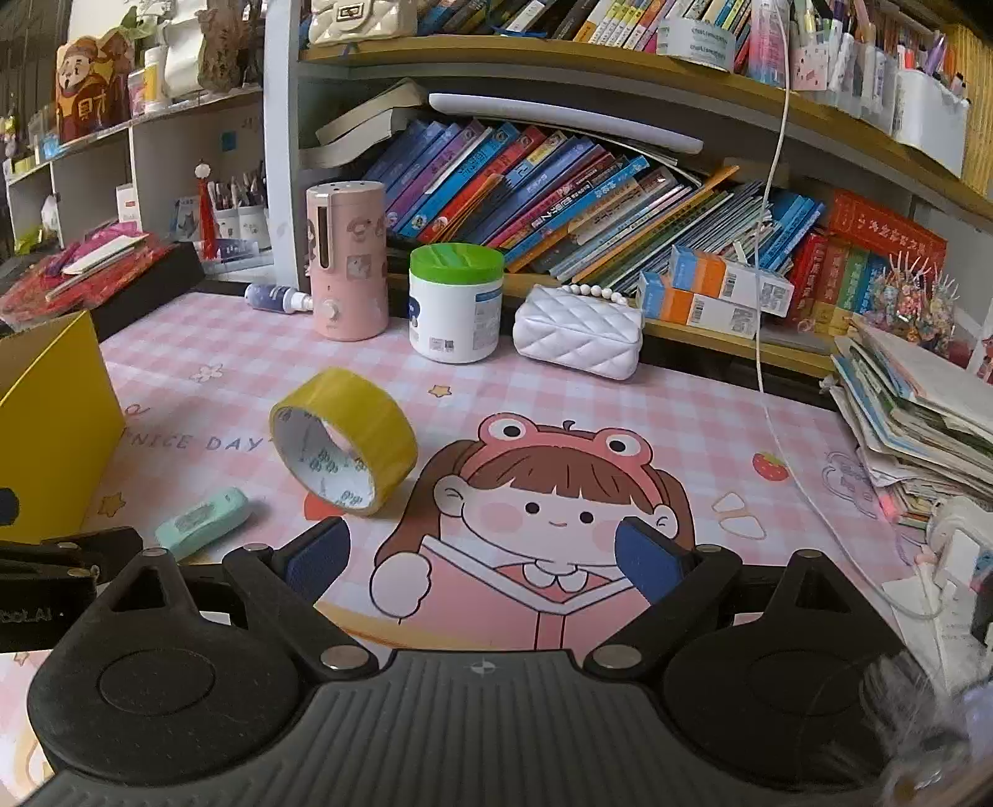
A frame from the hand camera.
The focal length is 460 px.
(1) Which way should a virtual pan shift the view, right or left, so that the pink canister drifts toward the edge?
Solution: right
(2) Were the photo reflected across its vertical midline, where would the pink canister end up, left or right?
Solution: right
